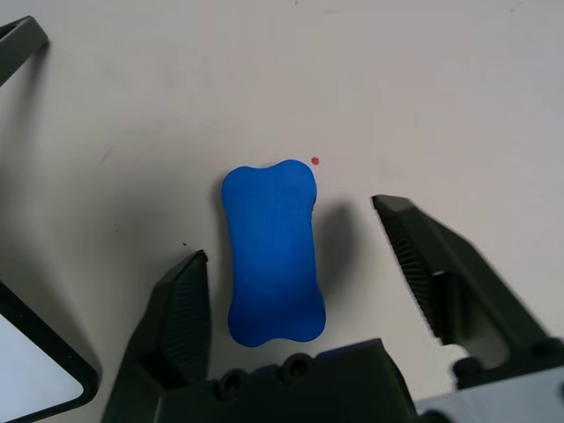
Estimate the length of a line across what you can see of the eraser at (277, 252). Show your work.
Actual span ≈ 3.5 cm
Opposite edges: (232, 256), (314, 250)
Span in pixels = √((314 - 232)² + (256 - 250)²) = 82 px
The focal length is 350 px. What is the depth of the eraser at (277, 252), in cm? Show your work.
Distance from the camera = focal length × actual span / span in pixels = 350 × 3.5 / 82 = 14.9 cm
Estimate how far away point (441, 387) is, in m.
0.17
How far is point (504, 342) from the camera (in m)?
0.07
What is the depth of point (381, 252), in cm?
16.9
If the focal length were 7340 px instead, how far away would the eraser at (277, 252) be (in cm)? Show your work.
Distance from the camera = focal length × actual span / span in pixels = 7340 × 3.5 / 82 = 313.3 cm
